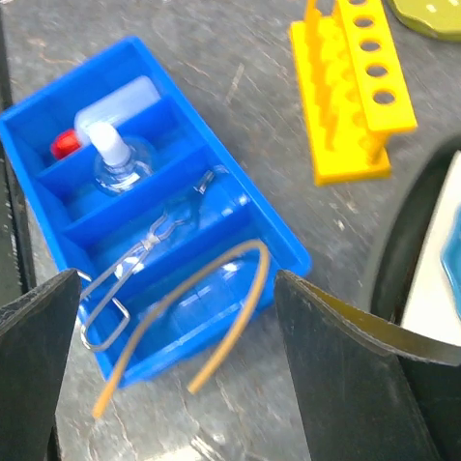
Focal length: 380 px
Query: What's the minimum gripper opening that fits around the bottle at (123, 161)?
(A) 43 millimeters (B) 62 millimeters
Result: (B) 62 millimeters
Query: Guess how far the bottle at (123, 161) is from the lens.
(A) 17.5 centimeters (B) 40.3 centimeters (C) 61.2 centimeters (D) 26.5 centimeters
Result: (B) 40.3 centimeters
